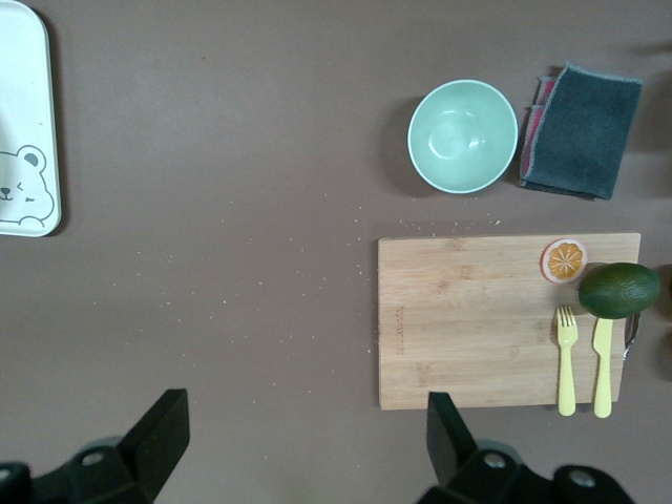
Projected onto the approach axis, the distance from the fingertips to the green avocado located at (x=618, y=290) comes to 29 centimeters.
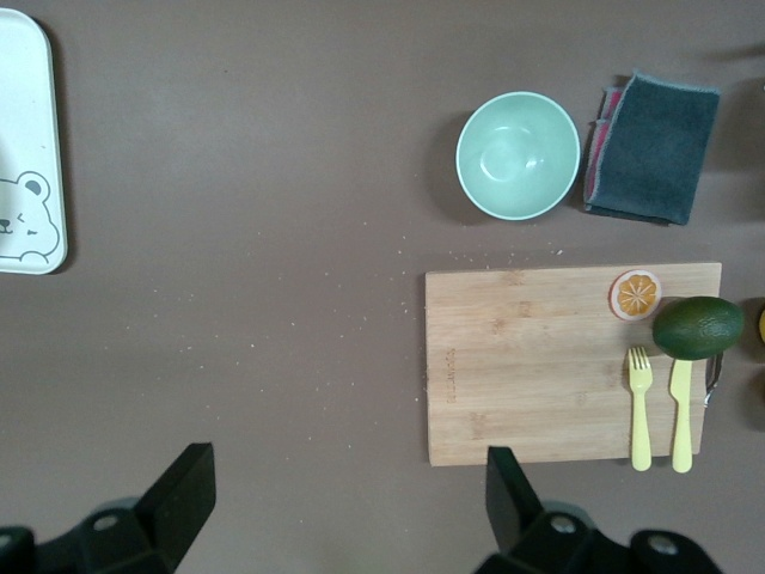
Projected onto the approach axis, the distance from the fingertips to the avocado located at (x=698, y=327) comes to 29 centimeters.
